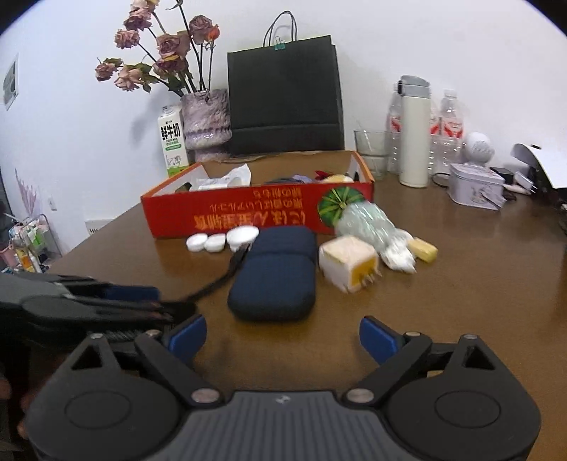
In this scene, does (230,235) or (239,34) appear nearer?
(230,235)

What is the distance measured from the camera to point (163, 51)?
1.282 ft

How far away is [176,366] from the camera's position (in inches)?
2.59

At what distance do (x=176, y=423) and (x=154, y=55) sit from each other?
3.051ft

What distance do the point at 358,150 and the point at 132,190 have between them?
0.83 meters

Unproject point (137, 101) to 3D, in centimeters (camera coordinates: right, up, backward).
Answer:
(-49.9, 52.5, -68.1)

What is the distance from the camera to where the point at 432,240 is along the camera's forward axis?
0.30 m

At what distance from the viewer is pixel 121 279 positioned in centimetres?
29.3

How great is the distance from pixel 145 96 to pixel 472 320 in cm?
97.9

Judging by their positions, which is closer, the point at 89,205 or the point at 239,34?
the point at 239,34

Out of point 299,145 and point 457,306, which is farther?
point 299,145

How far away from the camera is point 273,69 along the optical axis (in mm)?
469

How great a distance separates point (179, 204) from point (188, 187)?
147 mm

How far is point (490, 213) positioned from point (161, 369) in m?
0.51

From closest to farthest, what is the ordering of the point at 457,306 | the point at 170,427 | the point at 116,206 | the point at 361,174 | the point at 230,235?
1. the point at 170,427
2. the point at 457,306
3. the point at 230,235
4. the point at 361,174
5. the point at 116,206

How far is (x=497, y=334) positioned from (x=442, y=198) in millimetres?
337

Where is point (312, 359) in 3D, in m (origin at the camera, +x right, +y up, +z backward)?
(0.021, -0.075, -0.179)

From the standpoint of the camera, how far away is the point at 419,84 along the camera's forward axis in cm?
37.2

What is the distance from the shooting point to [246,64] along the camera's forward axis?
0.48 meters

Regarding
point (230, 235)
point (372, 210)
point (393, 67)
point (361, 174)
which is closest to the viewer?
point (372, 210)

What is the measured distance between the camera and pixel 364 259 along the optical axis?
22.8 cm

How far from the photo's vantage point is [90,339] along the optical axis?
7.2 centimetres

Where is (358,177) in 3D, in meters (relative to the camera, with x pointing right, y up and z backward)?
(0.118, 0.124, -0.395)
